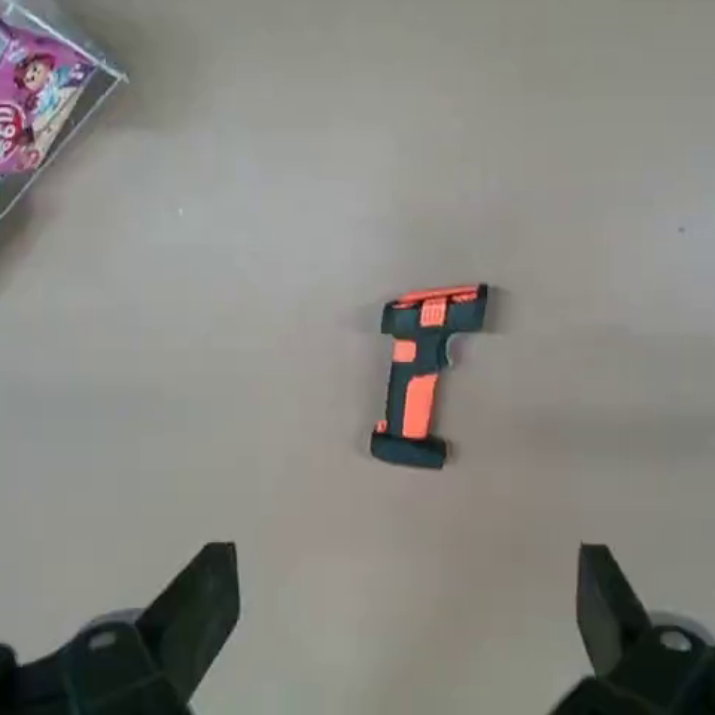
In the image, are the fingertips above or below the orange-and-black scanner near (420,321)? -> below
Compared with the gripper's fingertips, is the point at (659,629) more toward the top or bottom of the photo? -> bottom
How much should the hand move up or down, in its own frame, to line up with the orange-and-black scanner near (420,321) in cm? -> up: 4.1
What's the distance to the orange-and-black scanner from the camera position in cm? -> 57.4
